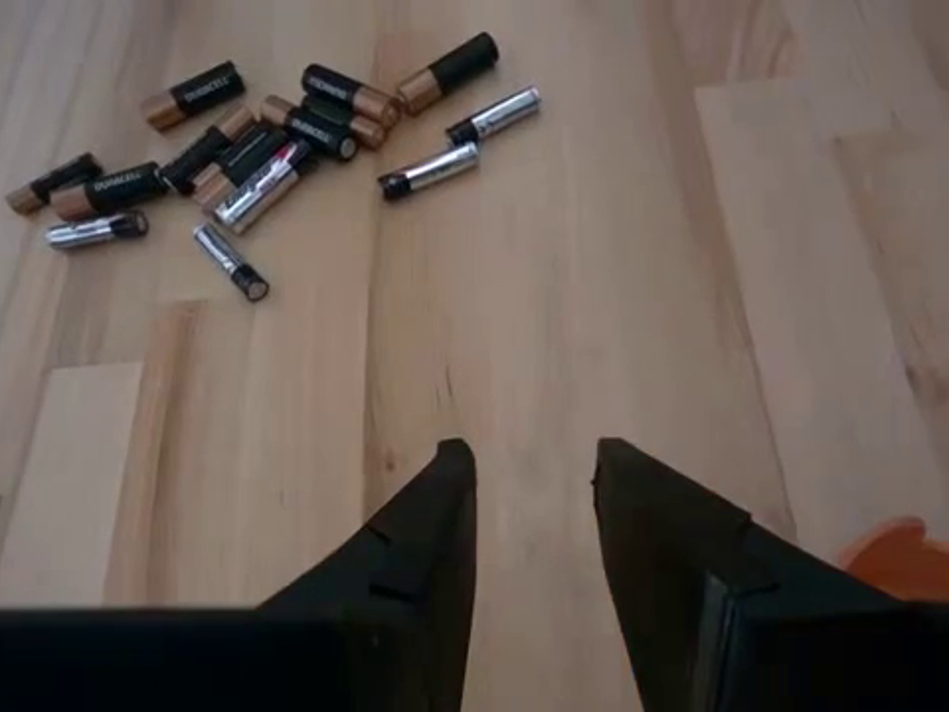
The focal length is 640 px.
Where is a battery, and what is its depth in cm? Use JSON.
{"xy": [491, 119], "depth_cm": 26.9}
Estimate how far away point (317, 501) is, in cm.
22.2
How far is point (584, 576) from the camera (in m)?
0.200
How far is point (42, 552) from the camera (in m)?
0.229
